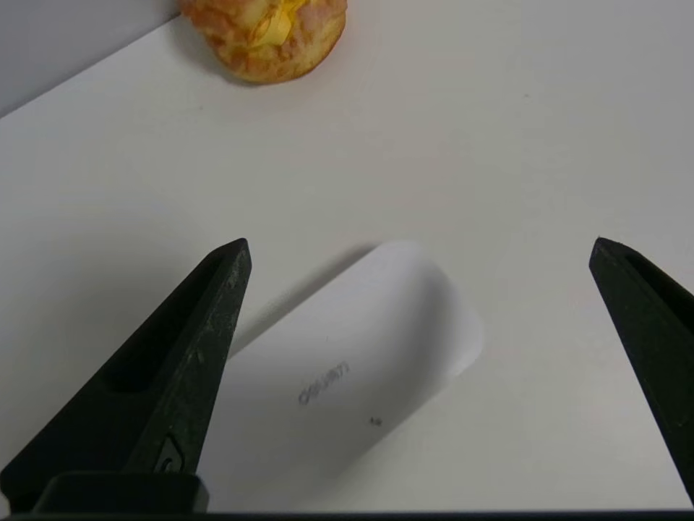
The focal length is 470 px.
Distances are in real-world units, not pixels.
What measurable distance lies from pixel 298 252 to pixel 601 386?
152 millimetres

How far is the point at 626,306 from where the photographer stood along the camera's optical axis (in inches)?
3.94

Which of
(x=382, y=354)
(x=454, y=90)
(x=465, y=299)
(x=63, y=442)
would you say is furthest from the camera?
(x=454, y=90)

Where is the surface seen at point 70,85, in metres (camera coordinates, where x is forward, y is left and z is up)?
(0.255, 0.146, 0.092)

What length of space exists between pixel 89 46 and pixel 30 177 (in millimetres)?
73

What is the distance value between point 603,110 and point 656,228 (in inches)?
2.54

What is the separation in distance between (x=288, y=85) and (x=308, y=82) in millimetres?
11

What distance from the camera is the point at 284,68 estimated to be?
0.746ft

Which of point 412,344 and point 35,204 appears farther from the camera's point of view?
point 35,204

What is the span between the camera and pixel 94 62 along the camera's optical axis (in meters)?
0.255

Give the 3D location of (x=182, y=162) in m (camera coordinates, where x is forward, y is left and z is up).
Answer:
(0.241, 0.083, 0.050)

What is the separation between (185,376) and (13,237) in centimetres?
21.3

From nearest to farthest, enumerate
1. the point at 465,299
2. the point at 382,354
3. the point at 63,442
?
the point at 63,442 → the point at 382,354 → the point at 465,299

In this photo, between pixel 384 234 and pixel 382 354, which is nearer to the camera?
pixel 382 354

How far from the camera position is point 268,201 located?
23.3 cm

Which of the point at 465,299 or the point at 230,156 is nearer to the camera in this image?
the point at 465,299

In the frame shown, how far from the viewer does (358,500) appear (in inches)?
8.00

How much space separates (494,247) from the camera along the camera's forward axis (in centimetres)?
21.8

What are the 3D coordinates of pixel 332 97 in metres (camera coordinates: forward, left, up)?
(0.241, 0.007, 0.084)

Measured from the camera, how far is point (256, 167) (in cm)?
23.7

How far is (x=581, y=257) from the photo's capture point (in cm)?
21.4

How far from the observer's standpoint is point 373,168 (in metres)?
0.232
